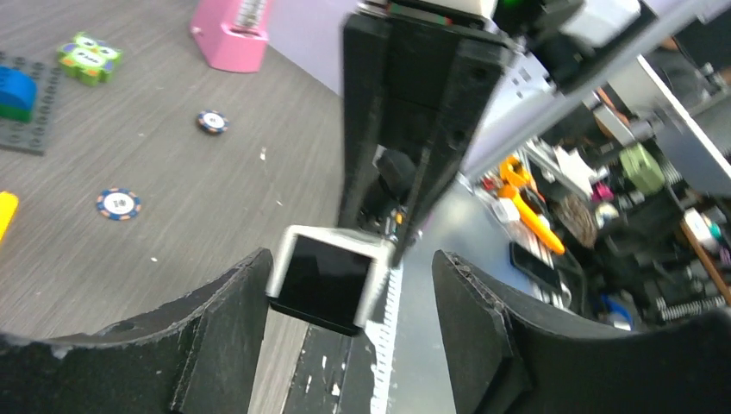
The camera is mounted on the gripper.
**Find the depth of the surface at column 497, row 104.**
approximately 495 mm

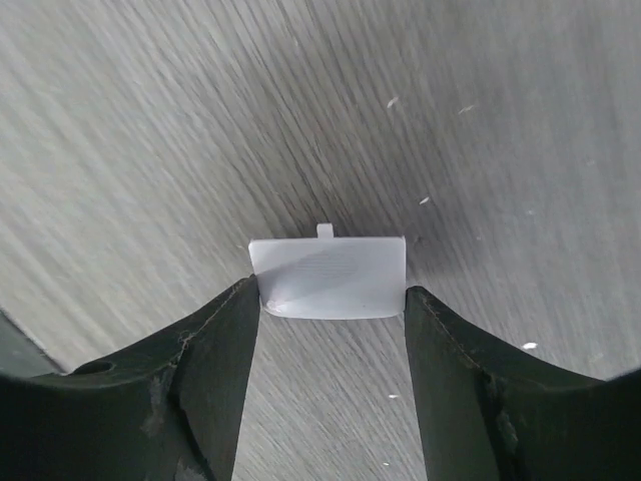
**Find the depth of the surface at column 548, row 144.**
approximately 133 mm

